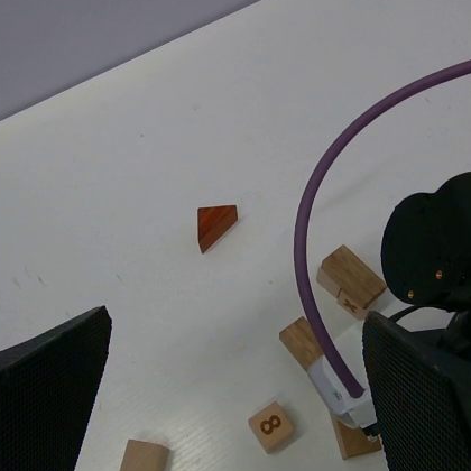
Which piece, left or right, would the small plain block at <146, 458> land in if the picture were sliced top to bottom at a point between the small square block at <273, 428> and the small plain block at <146, 458>?
=> Left
Is the small plain block at <146, 458> closer to the left or right edge of the photo?
=> Left
